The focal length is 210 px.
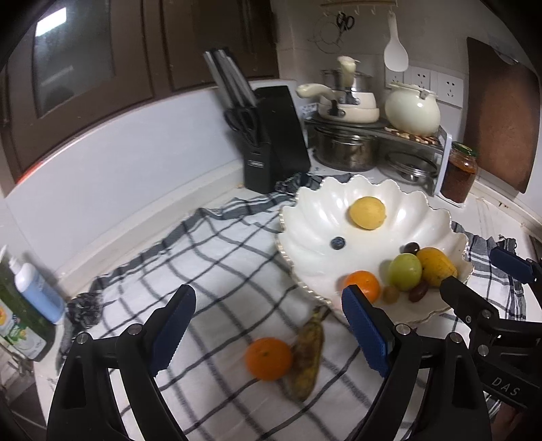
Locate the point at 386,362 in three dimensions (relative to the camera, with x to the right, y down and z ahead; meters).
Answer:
(0.042, 0.047, 0.055)

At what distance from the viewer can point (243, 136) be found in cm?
39.9

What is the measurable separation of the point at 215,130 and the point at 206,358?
43.0cm

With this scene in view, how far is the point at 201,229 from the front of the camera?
38.3 cm

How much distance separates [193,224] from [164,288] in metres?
0.148

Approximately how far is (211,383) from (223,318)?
8.7cm

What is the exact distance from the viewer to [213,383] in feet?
0.586

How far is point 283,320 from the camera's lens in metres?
0.236

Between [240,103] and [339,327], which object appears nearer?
[339,327]

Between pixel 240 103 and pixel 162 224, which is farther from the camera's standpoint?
pixel 162 224

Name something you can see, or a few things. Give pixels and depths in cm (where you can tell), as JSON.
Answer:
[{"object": "white scalloped bowl", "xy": [312, 224], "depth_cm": 32.8}, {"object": "spotted banana", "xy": [307, 356], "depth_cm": 17.6}, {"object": "blue bottle", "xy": [37, 288]}, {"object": "black knife block", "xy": [274, 136], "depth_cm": 38.8}, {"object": "blueberry", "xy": [338, 243], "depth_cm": 29.9}, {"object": "lemon", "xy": [368, 213], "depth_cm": 30.1}]

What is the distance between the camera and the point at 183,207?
42.1 centimetres

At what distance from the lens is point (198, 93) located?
346 mm

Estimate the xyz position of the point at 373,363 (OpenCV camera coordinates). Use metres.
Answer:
(0.042, 0.053, 0.062)

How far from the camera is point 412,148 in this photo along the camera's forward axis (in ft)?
1.675

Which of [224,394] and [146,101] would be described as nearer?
[224,394]

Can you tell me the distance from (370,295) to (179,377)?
0.789 feet

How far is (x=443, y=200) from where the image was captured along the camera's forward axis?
39.2 centimetres
